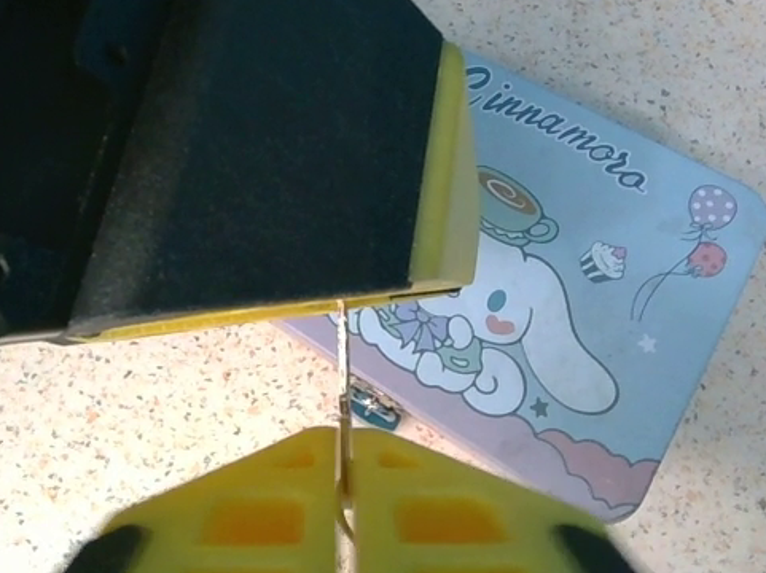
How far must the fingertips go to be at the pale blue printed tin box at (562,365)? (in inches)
5.2
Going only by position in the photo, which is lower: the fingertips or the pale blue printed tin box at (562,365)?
the fingertips
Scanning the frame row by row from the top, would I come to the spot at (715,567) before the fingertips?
no
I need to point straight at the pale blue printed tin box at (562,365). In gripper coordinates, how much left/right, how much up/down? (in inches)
right by 2.8; down by 2.3
